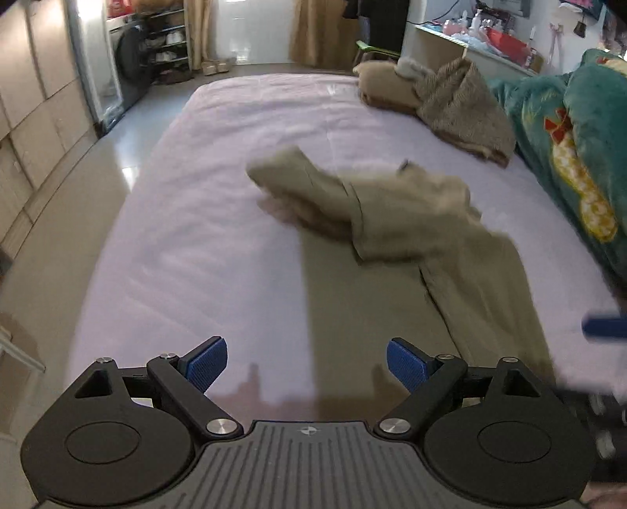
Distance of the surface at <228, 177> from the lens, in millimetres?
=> 374mm
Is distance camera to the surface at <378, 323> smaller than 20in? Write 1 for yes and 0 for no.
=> 1
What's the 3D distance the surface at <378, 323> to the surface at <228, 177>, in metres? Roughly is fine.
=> 0.27m
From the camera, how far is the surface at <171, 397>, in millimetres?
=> 70mm
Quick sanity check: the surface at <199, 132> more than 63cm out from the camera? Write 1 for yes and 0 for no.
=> 0
